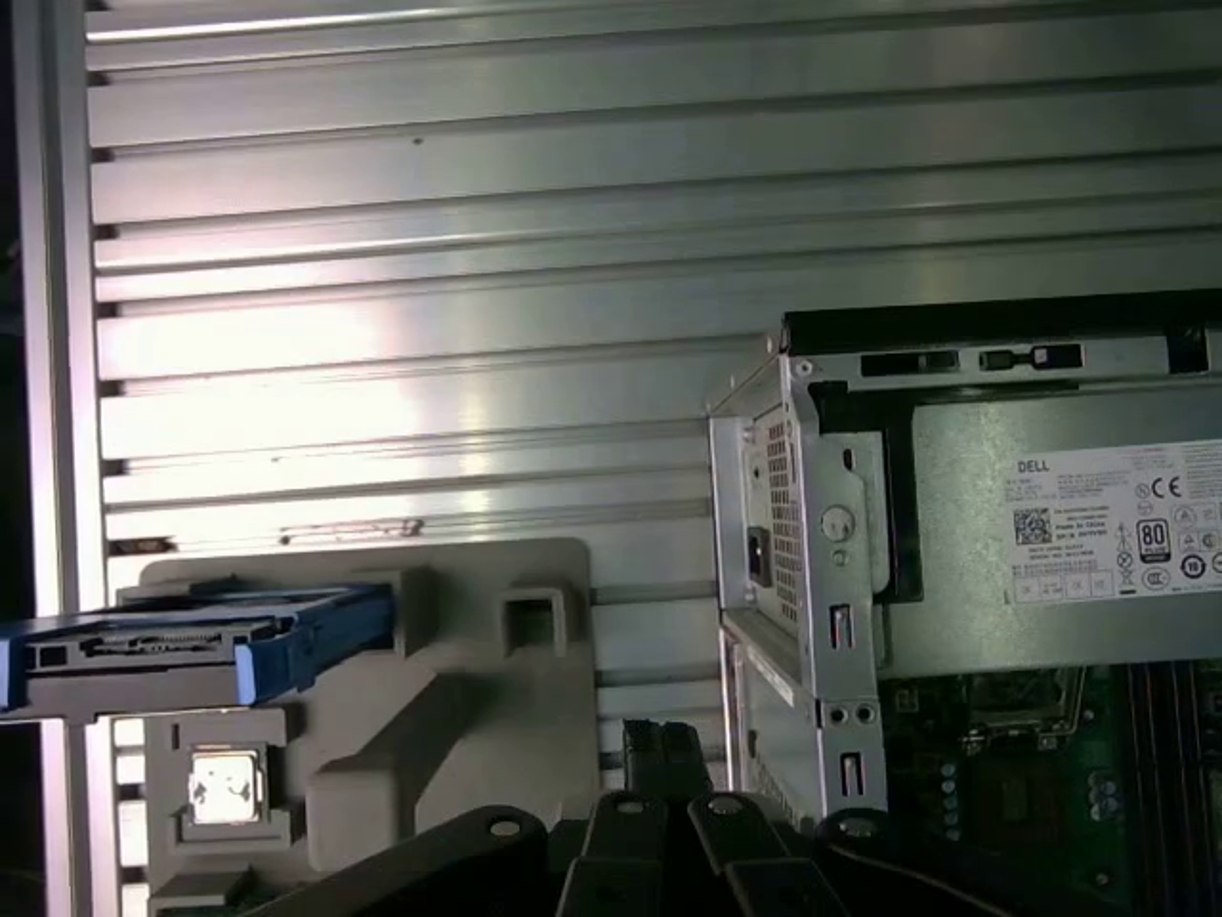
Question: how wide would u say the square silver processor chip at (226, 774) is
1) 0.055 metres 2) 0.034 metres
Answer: 2)

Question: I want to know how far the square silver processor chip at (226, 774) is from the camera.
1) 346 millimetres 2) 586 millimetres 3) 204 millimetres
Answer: 1)

